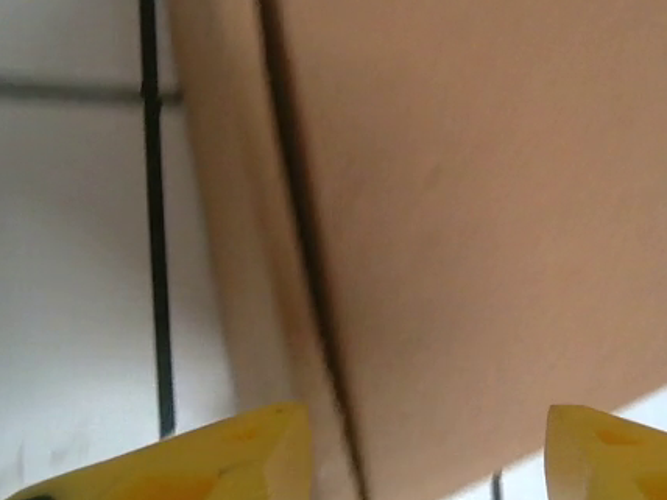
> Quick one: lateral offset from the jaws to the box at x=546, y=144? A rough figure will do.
3 centimetres right
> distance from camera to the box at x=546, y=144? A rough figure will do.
Approx. 15 centimetres
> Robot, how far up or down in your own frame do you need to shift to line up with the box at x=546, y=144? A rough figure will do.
2 centimetres up
